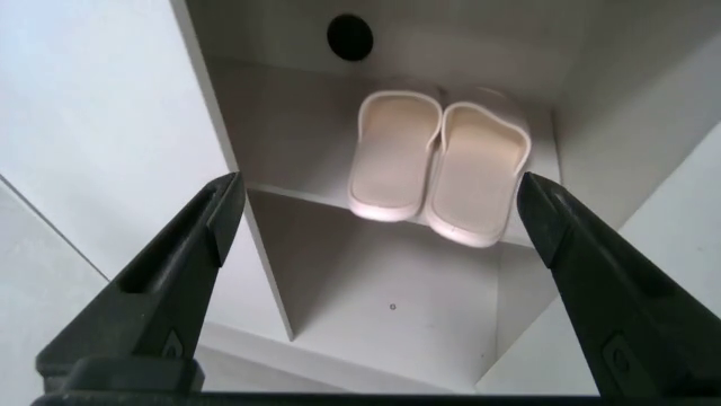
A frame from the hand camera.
Estimate the extra distance from the camera to the surface at (513, 151) compared with the surface at (121, 80). Answer: 5 inches
What's the distance to the surface at (74, 28) from the camera position? Answer: 9 inches
Which is nearer to us in this shot, the surface at (134, 218) or the surface at (185, 168)? Answer: The surface at (185, 168)
Depth estimate for the surface at (128, 105), please. Answer: 10 inches
the camera and the surface at (179, 148) more than 5.4 inches apart? Answer: Yes
Tell me how far it is between the surface at (134, 218) and the surface at (121, 80). Answer: 7 inches
Please compute the straight-line distance between the surface at (513, 151) and the surface at (74, 28). Answer: 15 inches
Measure the straight-line distance from the surface at (185, 168) to the surface at (128, 105). Answer: 2 inches
